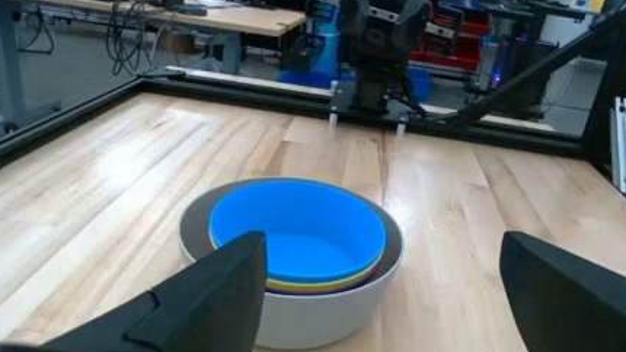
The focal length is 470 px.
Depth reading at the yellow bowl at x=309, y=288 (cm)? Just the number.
28.0
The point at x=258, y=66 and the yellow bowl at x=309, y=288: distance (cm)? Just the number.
332.2
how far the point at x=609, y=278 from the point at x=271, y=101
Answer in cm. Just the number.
71.2
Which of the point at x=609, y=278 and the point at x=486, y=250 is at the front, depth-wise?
point at x=609, y=278
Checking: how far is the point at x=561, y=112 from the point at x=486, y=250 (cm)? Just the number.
360.0
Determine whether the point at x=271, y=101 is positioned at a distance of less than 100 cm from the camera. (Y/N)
Y
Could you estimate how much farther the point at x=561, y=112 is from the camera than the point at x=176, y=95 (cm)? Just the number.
276.0
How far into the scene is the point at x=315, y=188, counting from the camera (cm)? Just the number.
36.8
